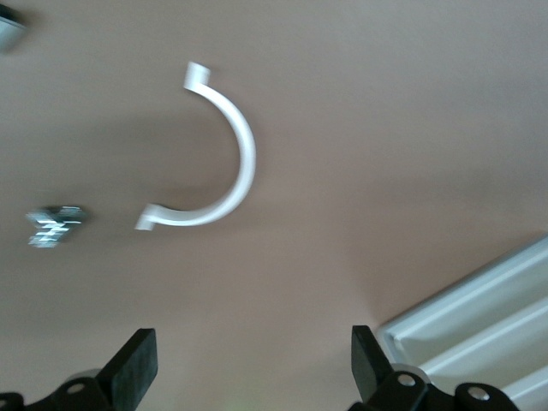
<question>Estimate how far from the lens pixel [241, 279] is.</question>
<answer>17.6 inches</answer>
<question>Say the depth of pixel [141, 47].</question>
<answer>13.0 inches</answer>
<question>How much is the distance from pixel [420, 152] to pixel [348, 210]?</question>
<answer>4.3 inches</answer>
